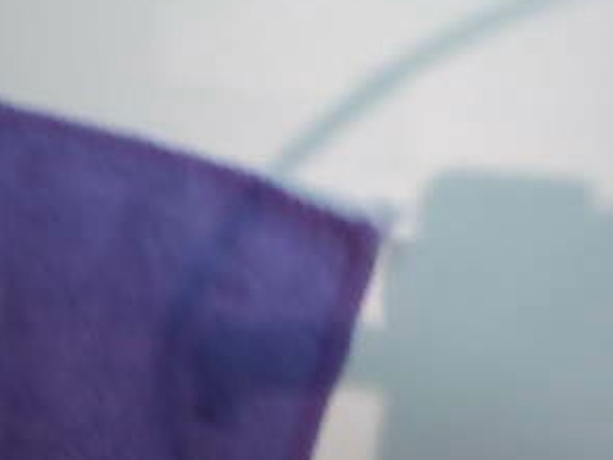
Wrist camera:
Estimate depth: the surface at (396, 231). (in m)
approx. 0.176 meters
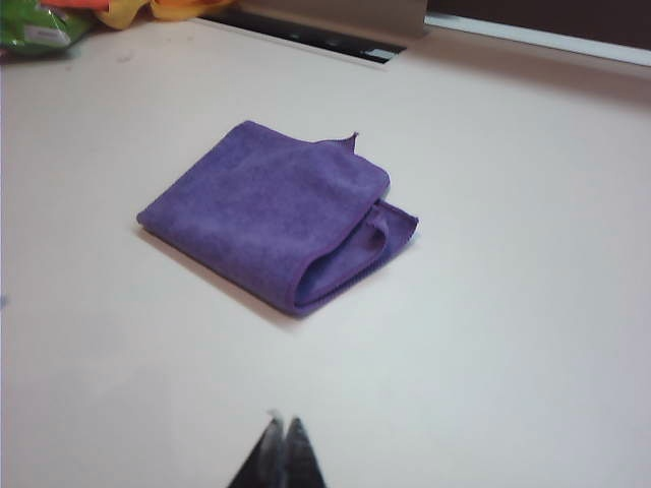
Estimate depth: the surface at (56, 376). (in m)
approx. 0.272 meters
